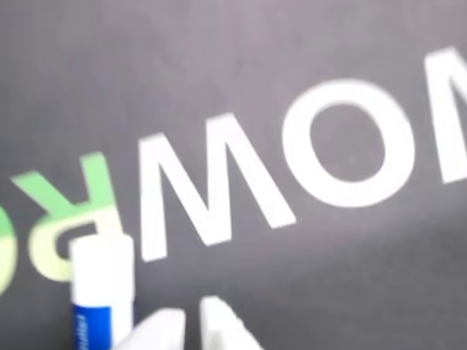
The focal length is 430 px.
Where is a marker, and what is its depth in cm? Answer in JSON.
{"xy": [104, 259], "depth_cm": 12.3}
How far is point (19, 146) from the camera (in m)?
0.150
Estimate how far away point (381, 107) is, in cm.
13.4
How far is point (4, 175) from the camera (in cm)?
15.0
